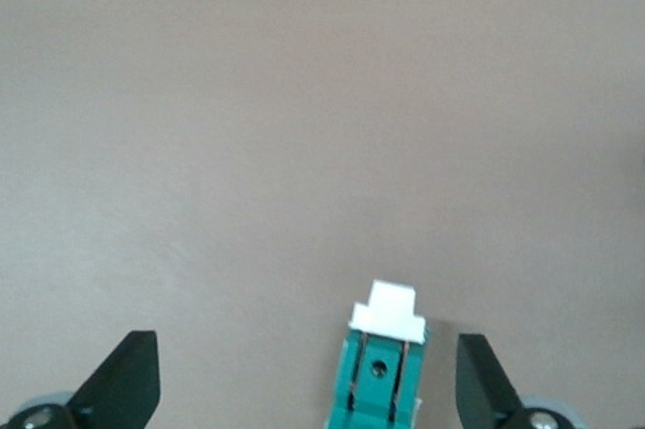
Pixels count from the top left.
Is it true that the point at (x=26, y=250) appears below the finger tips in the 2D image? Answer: No.
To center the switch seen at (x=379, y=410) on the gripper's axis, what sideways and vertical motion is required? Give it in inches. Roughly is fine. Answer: It's 1 in right and 3 in down in the gripper's frame.
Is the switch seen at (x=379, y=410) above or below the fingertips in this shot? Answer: The switch seen at (x=379, y=410) appears below the fingertips in the shot.
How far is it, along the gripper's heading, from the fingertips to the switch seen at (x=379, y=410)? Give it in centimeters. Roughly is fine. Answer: 10 cm forward.
